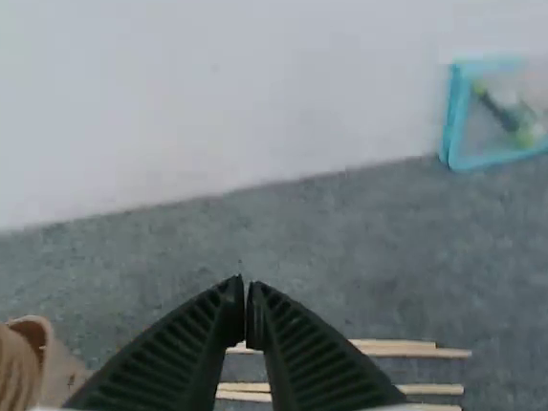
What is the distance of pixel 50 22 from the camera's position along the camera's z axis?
36.9cm

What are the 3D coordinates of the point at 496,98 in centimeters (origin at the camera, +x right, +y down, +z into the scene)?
(28.0, -13.4, 55.4)

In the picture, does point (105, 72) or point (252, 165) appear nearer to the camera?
point (105, 72)

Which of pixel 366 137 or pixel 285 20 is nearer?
pixel 285 20

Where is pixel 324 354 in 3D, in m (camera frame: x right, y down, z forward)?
(0.011, 0.032, 0.095)

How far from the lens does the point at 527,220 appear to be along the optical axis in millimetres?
441

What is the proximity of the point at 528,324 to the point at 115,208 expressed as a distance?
0.435 metres

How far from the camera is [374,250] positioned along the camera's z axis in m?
0.435

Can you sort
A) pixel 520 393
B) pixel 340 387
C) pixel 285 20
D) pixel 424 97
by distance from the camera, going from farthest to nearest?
pixel 424 97, pixel 285 20, pixel 520 393, pixel 340 387

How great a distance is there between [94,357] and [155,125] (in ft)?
0.779

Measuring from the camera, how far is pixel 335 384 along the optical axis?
0.087 m

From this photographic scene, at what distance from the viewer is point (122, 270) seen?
0.447m

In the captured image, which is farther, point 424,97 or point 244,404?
point 424,97

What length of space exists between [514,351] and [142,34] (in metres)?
0.417

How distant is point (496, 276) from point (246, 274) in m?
0.230

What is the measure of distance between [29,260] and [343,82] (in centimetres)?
40.0

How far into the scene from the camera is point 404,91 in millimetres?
524

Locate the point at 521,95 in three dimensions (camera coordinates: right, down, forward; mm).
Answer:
(320, -143, 569)

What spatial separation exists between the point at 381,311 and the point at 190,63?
11.67 inches

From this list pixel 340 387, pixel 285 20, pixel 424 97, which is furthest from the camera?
pixel 424 97

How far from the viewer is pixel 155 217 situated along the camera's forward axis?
1.626ft

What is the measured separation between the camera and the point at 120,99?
43.5cm

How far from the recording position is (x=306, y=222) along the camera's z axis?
18.50 inches
